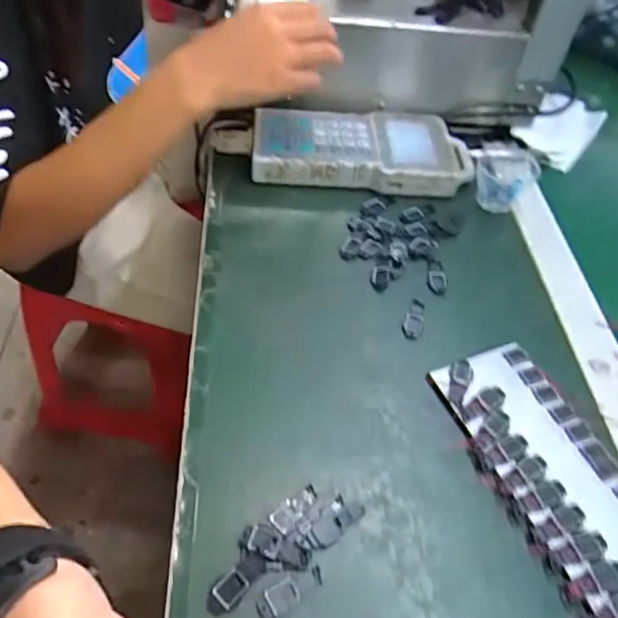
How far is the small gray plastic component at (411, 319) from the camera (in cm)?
46.6
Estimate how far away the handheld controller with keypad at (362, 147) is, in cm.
59.0
